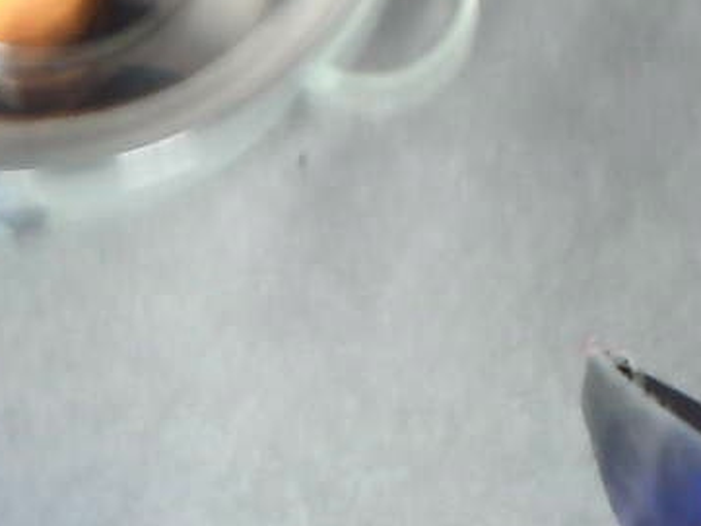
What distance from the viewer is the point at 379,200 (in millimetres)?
398

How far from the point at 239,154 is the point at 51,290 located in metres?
0.10

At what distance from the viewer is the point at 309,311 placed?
1.280 feet

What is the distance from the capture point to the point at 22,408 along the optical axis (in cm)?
36.1

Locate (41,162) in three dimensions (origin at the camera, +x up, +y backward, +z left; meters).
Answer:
(0.028, -0.237, 0.085)

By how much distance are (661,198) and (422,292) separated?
0.13 metres

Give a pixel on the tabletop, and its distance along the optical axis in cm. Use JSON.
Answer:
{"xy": [593, 127], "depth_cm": 42.2}

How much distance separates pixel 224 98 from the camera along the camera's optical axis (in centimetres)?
25.2

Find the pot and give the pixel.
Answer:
(80, 115)

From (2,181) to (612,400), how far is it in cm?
18.0

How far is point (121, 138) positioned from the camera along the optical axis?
24.4 centimetres

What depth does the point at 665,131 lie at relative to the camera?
1.411 ft

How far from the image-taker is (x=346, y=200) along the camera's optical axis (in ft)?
1.29

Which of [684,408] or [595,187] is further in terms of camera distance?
[595,187]

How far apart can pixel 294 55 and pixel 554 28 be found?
202 mm

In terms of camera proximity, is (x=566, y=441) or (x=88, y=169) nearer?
(x=88, y=169)

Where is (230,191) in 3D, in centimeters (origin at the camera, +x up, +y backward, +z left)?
(3.2, -38.3, 5.3)

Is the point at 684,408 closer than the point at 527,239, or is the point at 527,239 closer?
the point at 684,408

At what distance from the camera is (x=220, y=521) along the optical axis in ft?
1.25
